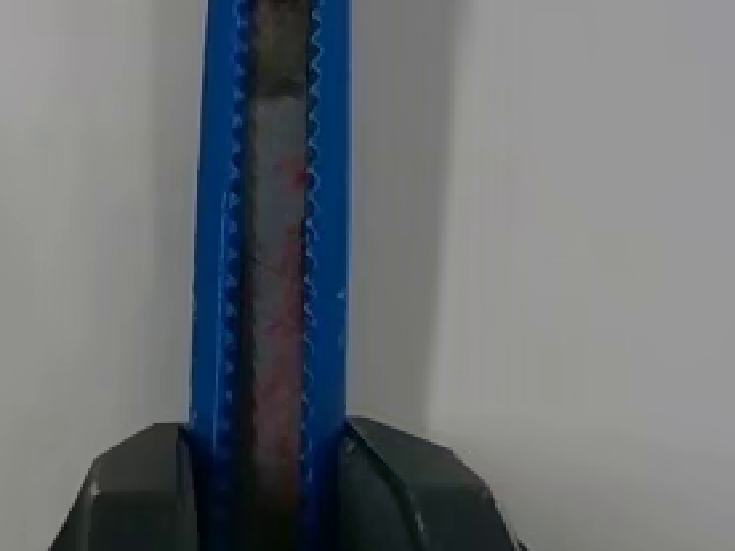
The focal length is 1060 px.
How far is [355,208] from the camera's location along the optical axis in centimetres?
10.5

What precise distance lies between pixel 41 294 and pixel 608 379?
5.5 cm

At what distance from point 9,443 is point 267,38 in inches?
1.81

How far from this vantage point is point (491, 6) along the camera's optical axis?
4.39 inches

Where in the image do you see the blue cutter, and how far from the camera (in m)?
[278,227], 0.097 m

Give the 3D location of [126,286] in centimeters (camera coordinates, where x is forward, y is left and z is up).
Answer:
(10.1, 2.3, -0.1)

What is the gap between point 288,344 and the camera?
0.308 ft

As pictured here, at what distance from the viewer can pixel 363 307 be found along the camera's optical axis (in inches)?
4.02

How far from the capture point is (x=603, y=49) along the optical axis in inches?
4.37

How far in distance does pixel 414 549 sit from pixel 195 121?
0.173 feet

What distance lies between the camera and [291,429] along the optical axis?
0.09m

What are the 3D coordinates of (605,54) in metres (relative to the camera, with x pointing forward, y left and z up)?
(0.111, -0.023, 0.021)

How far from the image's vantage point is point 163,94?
0.350 ft

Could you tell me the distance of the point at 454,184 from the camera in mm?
106
